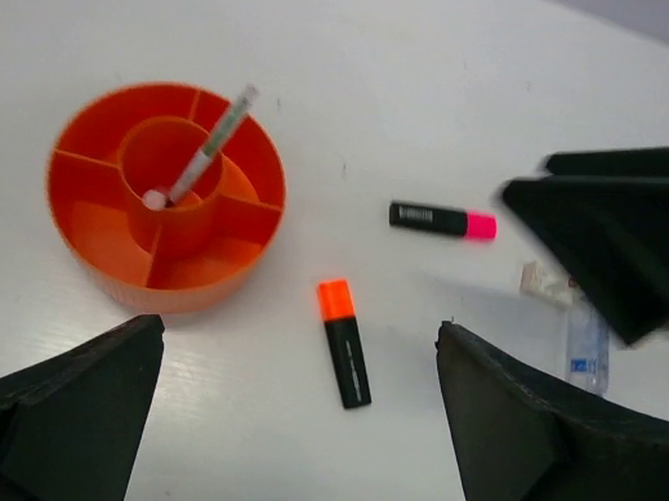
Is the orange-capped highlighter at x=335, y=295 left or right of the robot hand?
right
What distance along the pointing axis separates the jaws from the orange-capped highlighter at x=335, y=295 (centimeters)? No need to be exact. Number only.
17
